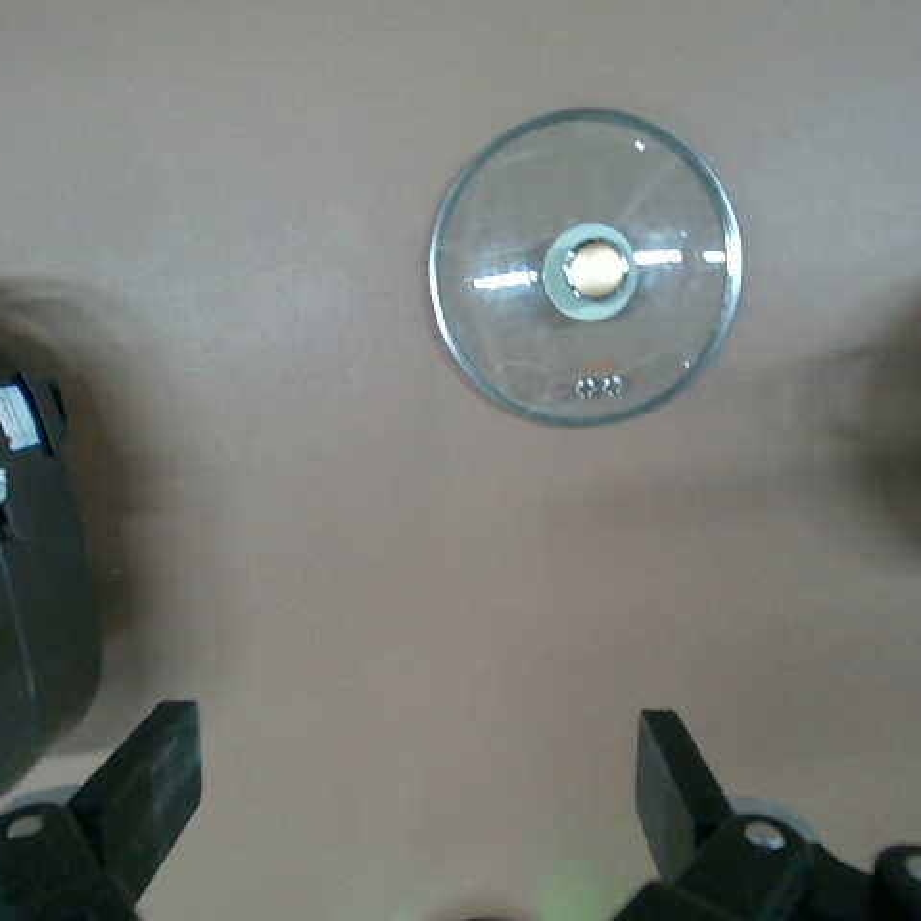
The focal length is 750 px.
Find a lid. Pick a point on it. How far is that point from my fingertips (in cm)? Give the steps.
Where the fingertips would meet: pixel (419, 749), depth ~ 16.4 cm
Lid: pixel (586, 248), depth ~ 54.3 cm
Forward = object depth - fingertip depth = 54.3 - 16.4 = 37.9 cm
Right of the fingertips ~ 9.8 cm
Down from the fingertips ~ -22.3 cm
Straight-line distance = sqrt(forward**2 + right**2 + down**2) = sqrt(37.9**2 + 9.8**2 + (-22.3)**2) = 45.1 cm
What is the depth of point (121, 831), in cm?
11.8
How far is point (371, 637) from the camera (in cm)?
63.8
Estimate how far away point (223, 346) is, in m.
0.59
